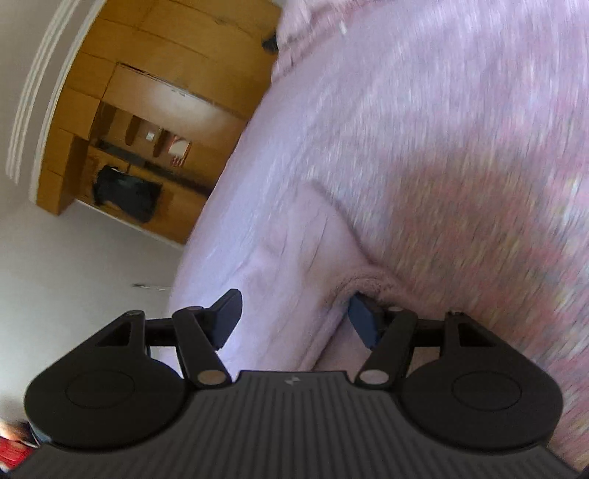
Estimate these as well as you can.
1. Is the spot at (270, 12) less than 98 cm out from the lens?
no
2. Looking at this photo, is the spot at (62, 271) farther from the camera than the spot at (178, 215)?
no
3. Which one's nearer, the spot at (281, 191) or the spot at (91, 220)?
the spot at (281, 191)
